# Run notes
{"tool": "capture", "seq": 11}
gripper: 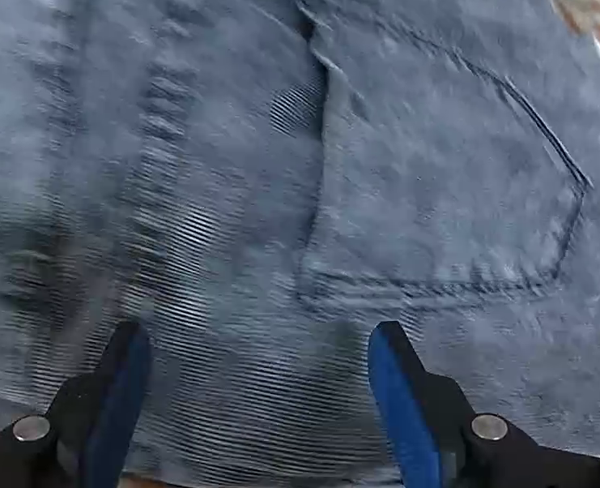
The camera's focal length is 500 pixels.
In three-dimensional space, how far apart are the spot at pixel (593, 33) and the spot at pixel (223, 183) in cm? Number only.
29.7

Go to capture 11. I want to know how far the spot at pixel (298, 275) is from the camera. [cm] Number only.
13.8

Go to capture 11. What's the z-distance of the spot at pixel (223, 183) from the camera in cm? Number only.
13.6

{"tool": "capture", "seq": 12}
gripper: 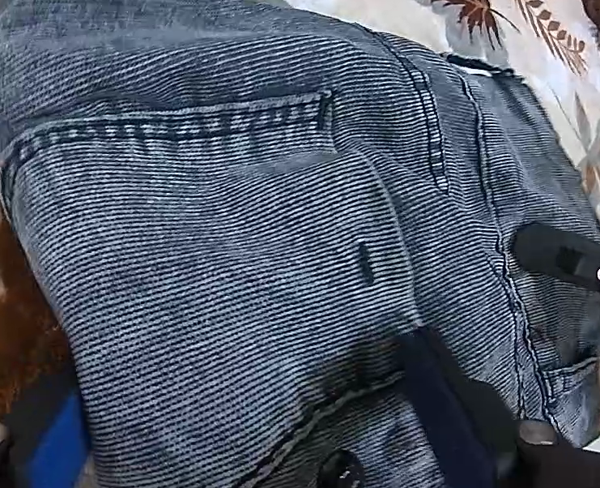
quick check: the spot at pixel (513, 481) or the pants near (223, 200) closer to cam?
spot at pixel (513, 481)

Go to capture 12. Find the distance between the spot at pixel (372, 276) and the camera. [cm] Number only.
12.4

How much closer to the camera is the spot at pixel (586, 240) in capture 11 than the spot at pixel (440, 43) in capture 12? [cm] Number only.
11.5

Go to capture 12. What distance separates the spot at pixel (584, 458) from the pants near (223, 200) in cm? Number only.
9.3

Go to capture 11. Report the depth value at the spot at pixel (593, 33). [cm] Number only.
27.9

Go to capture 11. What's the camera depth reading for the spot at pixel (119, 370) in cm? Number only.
9.2

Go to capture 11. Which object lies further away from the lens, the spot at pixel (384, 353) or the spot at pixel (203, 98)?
spot at pixel (203, 98)

